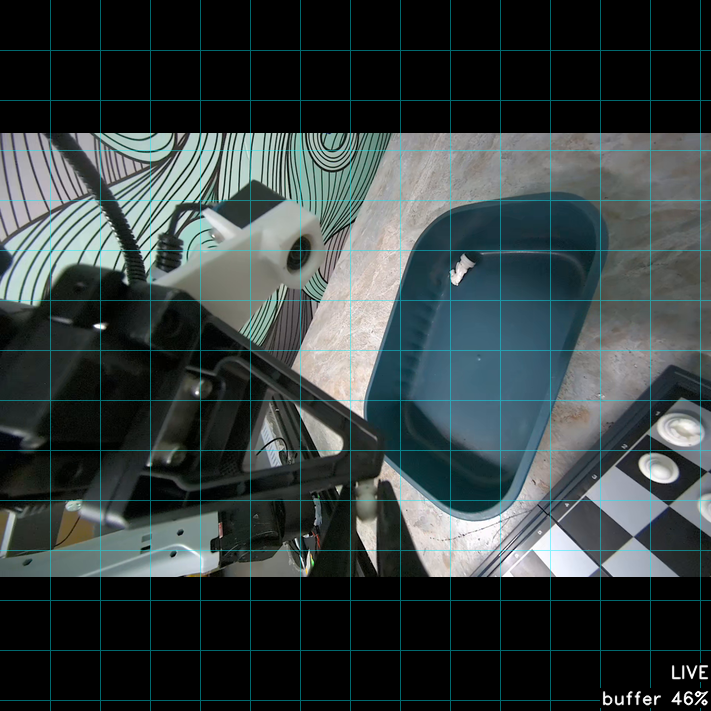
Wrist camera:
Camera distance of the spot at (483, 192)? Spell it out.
Thirty centimetres.
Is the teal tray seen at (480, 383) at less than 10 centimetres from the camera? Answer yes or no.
No.
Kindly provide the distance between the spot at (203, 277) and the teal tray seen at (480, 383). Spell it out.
Twenty-five centimetres.
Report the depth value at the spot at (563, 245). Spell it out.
Twenty-two centimetres.
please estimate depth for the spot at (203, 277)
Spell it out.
Eleven centimetres.
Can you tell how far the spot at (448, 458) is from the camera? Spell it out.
Twenty-seven centimetres.
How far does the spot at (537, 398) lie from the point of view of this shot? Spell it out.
Twenty-two centimetres.
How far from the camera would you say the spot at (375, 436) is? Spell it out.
Nine centimetres.
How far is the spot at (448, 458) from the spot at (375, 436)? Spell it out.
Twenty-one centimetres.
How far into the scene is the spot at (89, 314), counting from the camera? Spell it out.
Seven centimetres.
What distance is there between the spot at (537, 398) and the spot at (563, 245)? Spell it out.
Thirteen centimetres.
